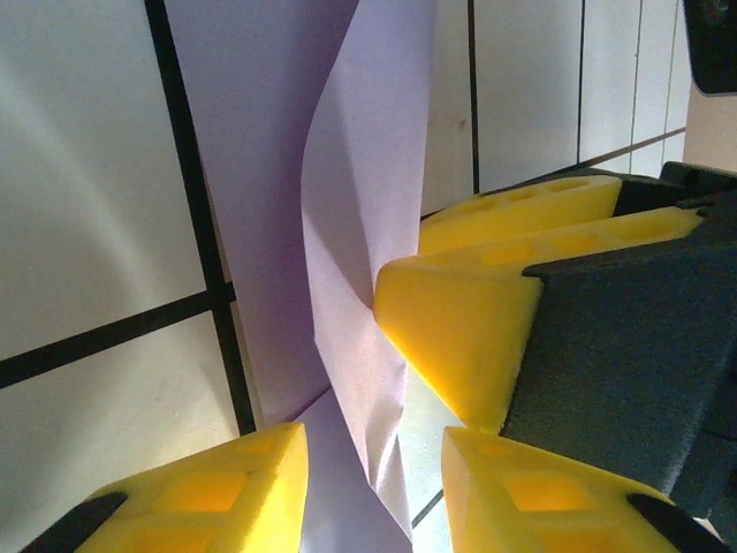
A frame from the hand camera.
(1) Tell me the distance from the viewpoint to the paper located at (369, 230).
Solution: 104 mm
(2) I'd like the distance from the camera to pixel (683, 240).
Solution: 74 mm
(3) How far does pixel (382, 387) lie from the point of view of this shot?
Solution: 118 mm
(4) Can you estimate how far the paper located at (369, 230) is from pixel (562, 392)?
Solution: 52 mm
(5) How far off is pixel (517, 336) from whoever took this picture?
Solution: 77 mm
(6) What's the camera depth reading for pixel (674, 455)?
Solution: 82 mm
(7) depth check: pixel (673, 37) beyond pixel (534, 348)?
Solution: yes
